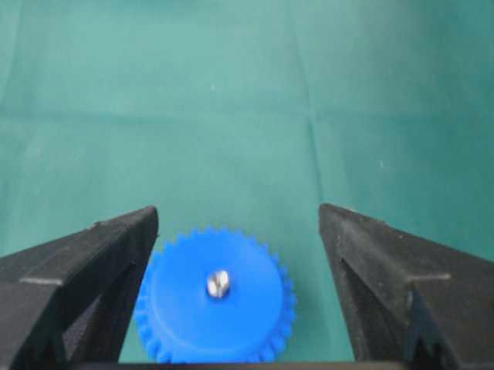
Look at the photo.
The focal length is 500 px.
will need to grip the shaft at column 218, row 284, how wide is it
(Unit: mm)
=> 12 millimeters
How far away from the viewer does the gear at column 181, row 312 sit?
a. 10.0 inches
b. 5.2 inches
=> a
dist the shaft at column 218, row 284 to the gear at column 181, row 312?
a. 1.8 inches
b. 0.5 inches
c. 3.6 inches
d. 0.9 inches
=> d
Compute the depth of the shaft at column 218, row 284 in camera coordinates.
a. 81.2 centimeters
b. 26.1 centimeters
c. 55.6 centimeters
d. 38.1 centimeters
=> b
